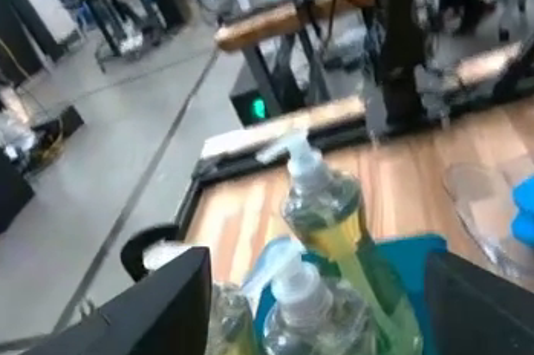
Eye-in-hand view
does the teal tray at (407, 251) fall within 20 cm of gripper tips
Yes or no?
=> No.
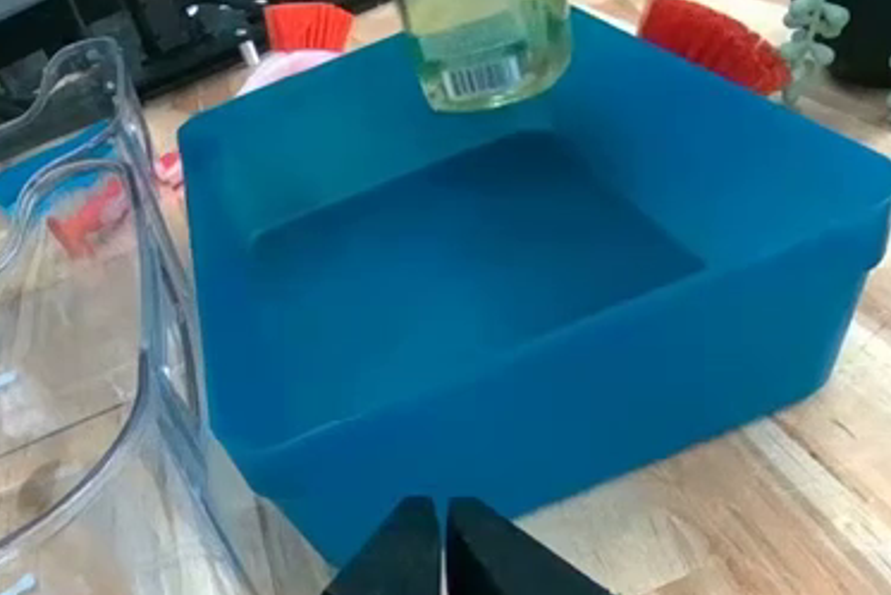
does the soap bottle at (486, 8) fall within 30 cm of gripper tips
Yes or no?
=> Yes.
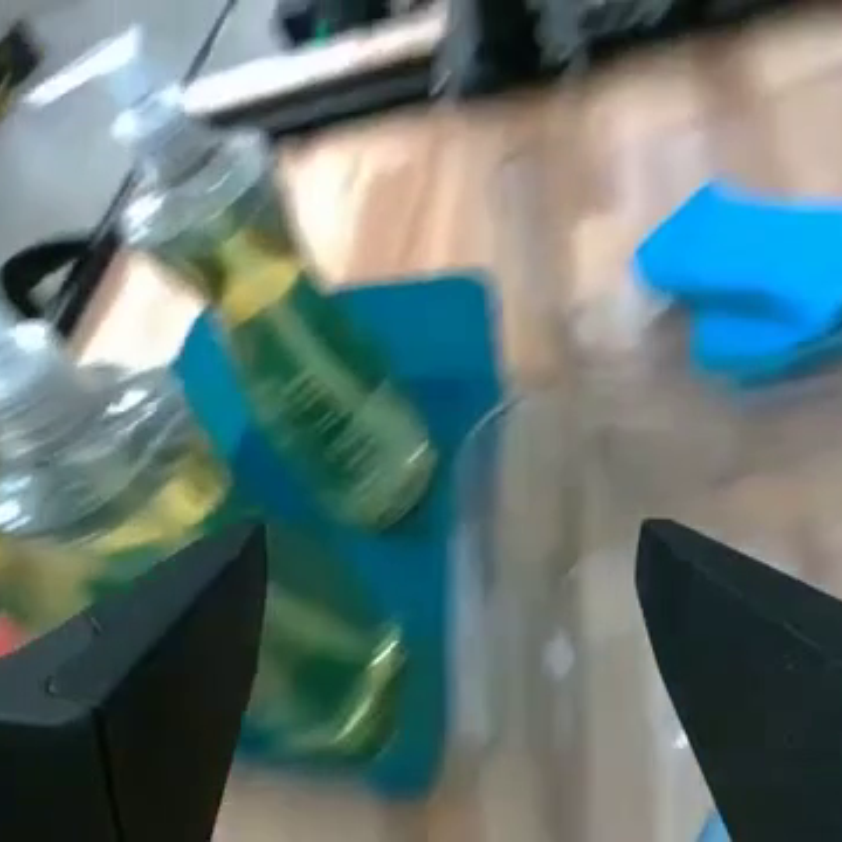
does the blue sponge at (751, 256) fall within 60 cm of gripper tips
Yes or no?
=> Yes.
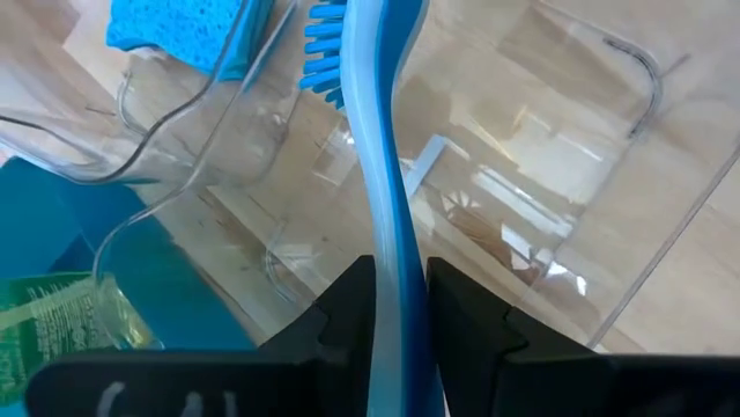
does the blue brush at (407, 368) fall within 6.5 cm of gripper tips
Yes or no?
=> Yes.
